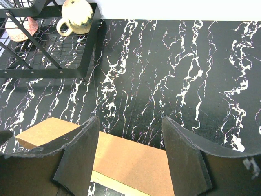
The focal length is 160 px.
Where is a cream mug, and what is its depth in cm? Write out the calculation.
Pixel: (77, 16)
Edges: (62, 18), (92, 18)
Size in pixels = 92 - 62 = 30 px
True size ≈ 9.5 cm
Depth = focal length · true size / size in pixels = 160 · 9.5 / 30 = 50.7 cm
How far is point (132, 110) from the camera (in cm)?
42.8
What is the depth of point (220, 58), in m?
0.426
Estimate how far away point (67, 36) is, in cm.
58.7
